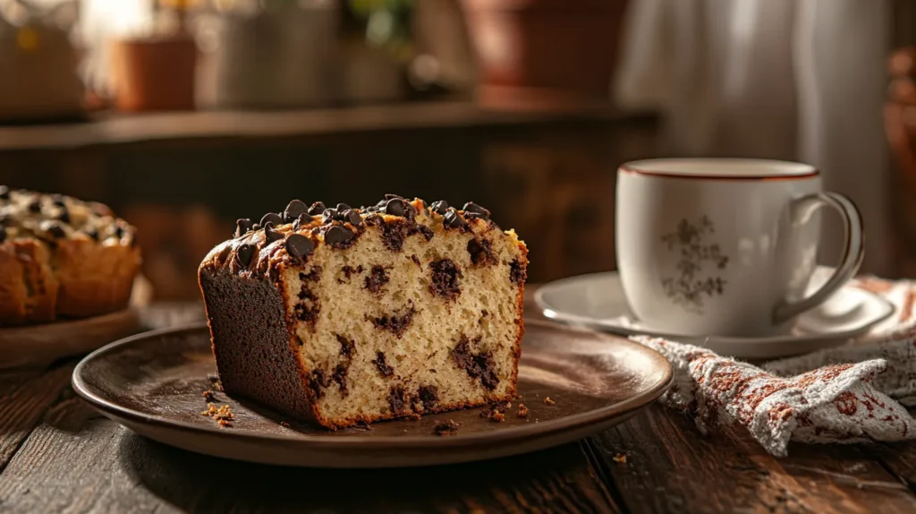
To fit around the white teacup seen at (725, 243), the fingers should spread 3.0 inches.
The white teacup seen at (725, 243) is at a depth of 27.4 inches.
